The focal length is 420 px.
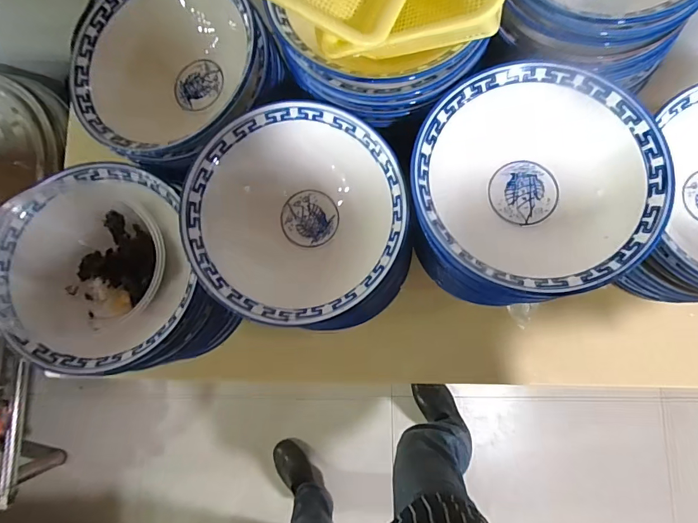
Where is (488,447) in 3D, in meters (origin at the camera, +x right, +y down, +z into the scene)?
(0.419, 0.552, 1.262)

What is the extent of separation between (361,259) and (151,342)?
0.679ft

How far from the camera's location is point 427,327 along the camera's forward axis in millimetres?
1795

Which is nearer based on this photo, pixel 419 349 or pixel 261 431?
pixel 261 431

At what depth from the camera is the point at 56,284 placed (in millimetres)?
444

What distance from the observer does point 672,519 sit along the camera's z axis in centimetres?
119.9

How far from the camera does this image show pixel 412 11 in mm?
354

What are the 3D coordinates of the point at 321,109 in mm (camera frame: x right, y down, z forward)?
(-25, -139, 382)

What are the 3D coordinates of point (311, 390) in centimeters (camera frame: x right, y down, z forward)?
(-13.7, 48.6, 164.6)

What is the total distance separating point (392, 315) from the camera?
180.7 cm

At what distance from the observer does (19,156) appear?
68.6 centimetres

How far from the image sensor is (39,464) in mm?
1213

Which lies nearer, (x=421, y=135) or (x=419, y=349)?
(x=421, y=135)

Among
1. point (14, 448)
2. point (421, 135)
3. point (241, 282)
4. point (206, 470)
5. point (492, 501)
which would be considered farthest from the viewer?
point (206, 470)

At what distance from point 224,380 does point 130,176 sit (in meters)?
1.158

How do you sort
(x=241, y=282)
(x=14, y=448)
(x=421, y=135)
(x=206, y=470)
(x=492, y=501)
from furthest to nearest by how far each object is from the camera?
(x=206, y=470) > (x=492, y=501) > (x=14, y=448) > (x=241, y=282) > (x=421, y=135)

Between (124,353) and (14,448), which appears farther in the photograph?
(14,448)

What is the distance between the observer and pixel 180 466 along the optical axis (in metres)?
1.352

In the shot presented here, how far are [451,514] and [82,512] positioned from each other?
3.523ft

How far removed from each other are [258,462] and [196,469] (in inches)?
7.46

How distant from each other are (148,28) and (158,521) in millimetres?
1339

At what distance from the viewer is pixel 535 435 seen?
1.270 metres

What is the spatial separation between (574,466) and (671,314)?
932 mm
